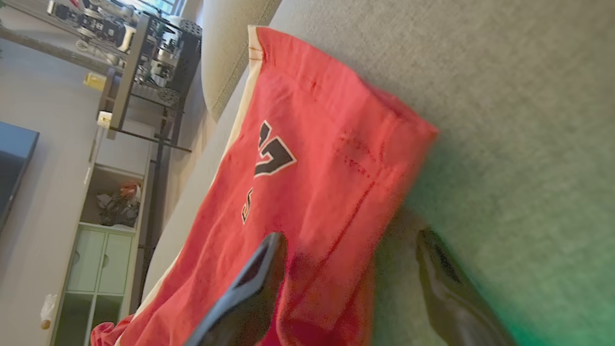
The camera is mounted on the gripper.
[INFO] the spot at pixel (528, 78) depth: 7.6 centimetres
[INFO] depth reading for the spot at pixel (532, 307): 6.2 centimetres
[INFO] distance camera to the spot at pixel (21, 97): 285.3 centimetres
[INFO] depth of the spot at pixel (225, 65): 56.1 centimetres
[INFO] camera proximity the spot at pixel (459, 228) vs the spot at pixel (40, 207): the spot at pixel (459, 228)
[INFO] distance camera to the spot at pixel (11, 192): 231.1 centimetres
